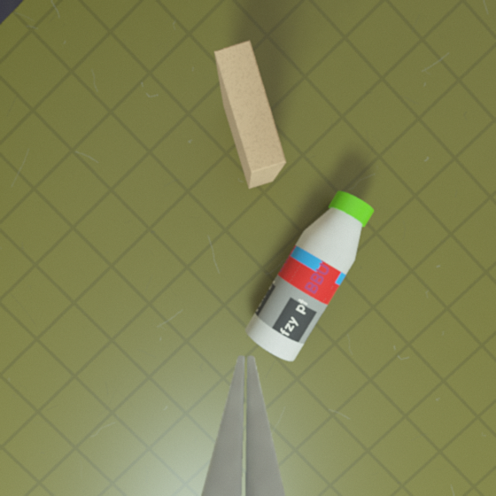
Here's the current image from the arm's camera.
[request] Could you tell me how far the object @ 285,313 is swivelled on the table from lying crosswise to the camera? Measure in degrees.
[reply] 59
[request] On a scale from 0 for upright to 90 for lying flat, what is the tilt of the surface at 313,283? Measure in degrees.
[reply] 89
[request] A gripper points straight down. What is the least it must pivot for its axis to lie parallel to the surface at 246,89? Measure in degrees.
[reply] 90
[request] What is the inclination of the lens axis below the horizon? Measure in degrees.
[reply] 86
